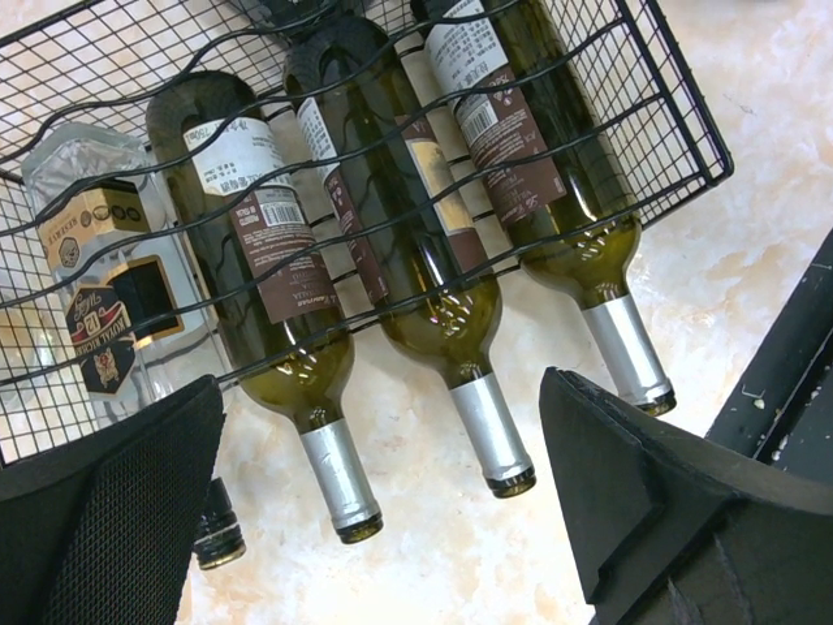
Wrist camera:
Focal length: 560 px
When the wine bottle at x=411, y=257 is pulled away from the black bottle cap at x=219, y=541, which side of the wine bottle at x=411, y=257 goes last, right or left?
left
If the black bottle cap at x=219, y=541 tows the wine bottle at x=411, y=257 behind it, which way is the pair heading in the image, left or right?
left
